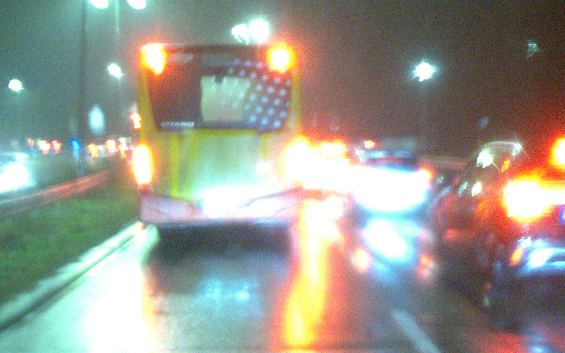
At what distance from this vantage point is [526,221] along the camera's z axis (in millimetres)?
9578

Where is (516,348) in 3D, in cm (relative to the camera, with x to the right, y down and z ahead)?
(181, 134, 773)

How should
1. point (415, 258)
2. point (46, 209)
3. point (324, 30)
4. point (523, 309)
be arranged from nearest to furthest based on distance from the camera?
point (523, 309) < point (46, 209) < point (415, 258) < point (324, 30)

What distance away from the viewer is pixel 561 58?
5586 cm

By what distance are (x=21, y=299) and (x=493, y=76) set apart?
5227cm

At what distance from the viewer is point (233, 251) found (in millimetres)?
15020

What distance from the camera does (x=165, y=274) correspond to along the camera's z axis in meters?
15.1

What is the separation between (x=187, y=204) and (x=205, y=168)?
1.93 feet

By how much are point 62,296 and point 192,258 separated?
13.2 ft

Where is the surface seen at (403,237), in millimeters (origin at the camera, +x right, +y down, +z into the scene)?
(2606, 1366, 21337)

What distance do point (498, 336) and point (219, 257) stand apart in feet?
23.7

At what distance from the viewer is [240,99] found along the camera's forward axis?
49.3ft

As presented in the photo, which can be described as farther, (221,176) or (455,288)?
(221,176)

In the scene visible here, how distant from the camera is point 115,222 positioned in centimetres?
1989

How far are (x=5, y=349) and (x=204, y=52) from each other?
26.0ft

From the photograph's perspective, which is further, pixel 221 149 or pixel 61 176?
pixel 61 176

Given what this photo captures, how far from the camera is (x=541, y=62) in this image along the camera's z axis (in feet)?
185

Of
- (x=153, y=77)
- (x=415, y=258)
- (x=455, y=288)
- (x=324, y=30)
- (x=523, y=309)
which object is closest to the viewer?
(x=523, y=309)

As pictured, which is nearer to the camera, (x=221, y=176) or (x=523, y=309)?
(x=523, y=309)

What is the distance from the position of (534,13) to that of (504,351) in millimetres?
52958

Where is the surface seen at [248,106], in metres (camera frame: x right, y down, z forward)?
(-0.48, -0.98, 14.98)

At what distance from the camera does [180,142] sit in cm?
1501

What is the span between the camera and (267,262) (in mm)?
15207
